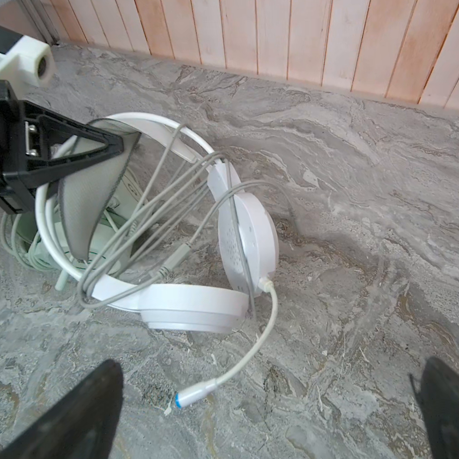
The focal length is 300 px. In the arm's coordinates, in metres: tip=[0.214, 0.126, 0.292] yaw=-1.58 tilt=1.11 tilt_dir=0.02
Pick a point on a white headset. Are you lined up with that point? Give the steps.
White headset: at (194, 308)
Going straight down, the gripper lands at: (279, 422)
Error right in the picture ≈ -0.057 m
Error up in the picture ≈ 0.056 m
Picture right, in the arm's axes = (cos(yaw), sin(yaw)) = (cos(-1.58), sin(-1.58)) = (-0.009, -1.000)
Picture up, in the arm's axes = (-sin(yaw), cos(yaw)) = (1.000, -0.009)
Move = error right × picture right + error up × picture up = -0.057 × (-0.009, -1.000) + 0.056 × (1.000, -0.009) = (0.057, 0.056) m
New position = tip + move = (0.214, 0.126) + (0.057, 0.056) = (0.271, 0.182) m
Distance to move = √(0.057² + 0.056²) = 0.080 m
Lined up (within 0.02 m)? 0.080 ≥ 0.02, so no
